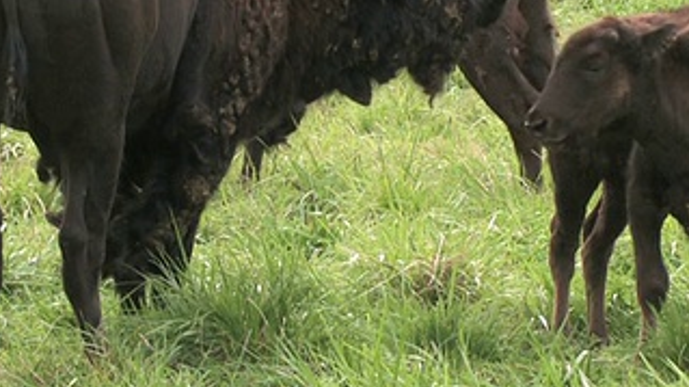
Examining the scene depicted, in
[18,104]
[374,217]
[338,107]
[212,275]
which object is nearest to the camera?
[18,104]

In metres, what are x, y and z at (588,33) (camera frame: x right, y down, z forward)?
(0.77, -0.51, 10.91)

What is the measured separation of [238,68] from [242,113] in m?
0.34

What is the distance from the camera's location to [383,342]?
420 inches

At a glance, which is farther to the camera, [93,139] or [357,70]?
[357,70]

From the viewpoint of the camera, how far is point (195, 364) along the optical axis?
35.6ft

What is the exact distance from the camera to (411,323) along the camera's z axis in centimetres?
1087

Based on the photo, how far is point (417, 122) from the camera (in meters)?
16.9

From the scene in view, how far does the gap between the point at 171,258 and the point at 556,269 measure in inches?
53.6

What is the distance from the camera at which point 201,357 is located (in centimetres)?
1090

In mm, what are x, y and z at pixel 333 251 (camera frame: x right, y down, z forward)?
(-41, 222, 13103)

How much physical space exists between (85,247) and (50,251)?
264 cm

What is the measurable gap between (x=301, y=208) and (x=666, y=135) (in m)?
3.52

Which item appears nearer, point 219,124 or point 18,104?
point 18,104

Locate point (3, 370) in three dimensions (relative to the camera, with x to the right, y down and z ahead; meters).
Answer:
(-1.05, 0.55, 10.59)

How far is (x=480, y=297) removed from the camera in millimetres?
11910

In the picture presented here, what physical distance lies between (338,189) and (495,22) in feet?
3.43

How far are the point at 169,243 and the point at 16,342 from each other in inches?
38.6

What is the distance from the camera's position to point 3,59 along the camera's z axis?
32.2 ft

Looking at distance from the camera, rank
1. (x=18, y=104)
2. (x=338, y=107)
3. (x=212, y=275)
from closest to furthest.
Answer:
(x=18, y=104), (x=212, y=275), (x=338, y=107)

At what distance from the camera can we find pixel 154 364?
1061 centimetres

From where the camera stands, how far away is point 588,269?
11.5m

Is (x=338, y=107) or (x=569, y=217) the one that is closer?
(x=569, y=217)
